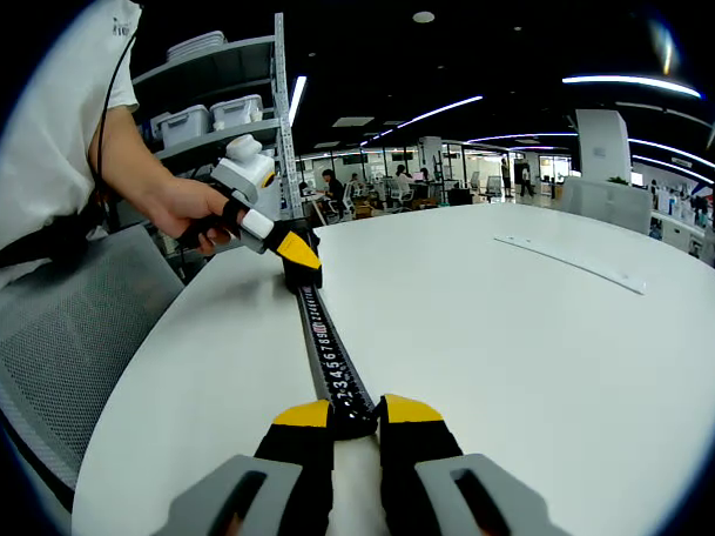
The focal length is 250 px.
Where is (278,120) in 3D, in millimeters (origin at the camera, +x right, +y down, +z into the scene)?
(-370, -701, 984)

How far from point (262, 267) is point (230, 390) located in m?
0.311

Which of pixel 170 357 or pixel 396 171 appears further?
pixel 396 171

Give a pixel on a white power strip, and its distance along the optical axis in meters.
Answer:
[572,260], 0.273 meters

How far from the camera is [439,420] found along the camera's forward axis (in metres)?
0.076

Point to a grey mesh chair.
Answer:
[62, 344]

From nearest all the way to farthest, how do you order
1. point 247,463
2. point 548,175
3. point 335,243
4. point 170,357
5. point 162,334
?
point 247,463 → point 170,357 → point 162,334 → point 335,243 → point 548,175

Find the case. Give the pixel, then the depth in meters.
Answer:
(299, 274), 0.283 meters

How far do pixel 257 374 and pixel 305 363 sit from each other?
0.125 ft

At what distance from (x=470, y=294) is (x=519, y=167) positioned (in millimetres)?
6686

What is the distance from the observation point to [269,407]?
13.1 cm

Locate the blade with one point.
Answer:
(329,361)

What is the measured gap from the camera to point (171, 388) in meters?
0.143

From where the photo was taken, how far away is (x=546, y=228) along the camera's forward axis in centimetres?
46.6

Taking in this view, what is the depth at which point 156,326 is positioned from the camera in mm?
252

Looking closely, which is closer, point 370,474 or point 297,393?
point 370,474

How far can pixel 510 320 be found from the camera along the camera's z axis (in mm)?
181

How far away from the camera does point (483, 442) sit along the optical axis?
8.9 cm

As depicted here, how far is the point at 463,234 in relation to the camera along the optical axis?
469 mm

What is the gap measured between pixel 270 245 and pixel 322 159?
5.965 m

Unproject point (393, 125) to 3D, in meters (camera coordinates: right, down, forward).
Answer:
(0.859, -3.440, 5.227)
